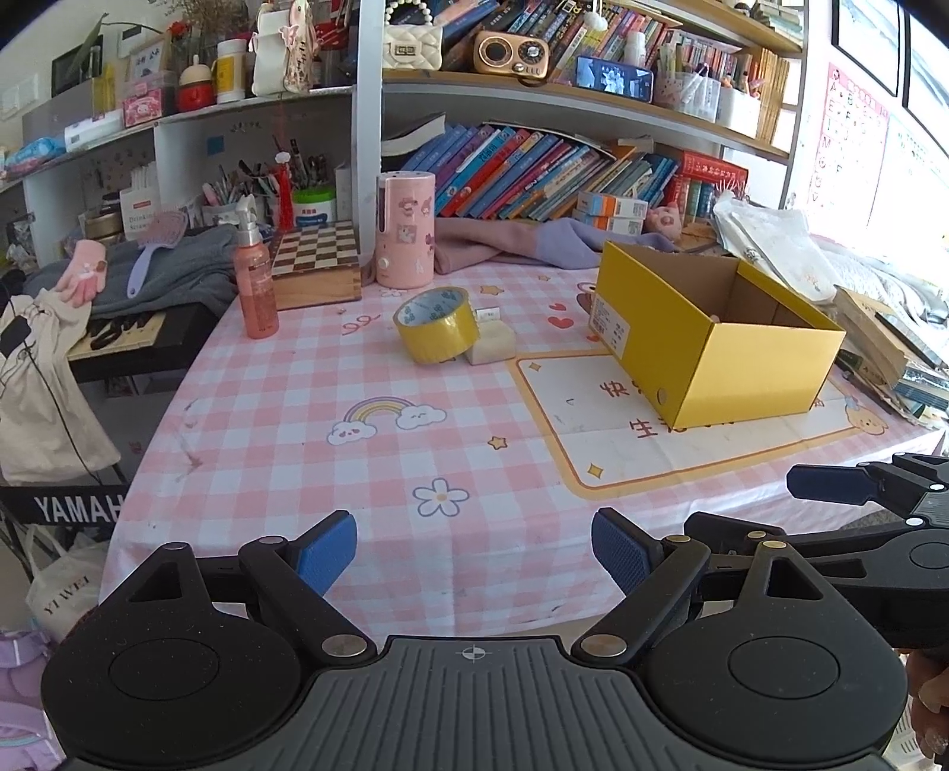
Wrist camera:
the yellow tape roll - width - 2.9 inches.
line length the yellow tape roll located at column 436, row 325 to the yellow cardboard box located at column 763, row 362 - 12.8 inches.
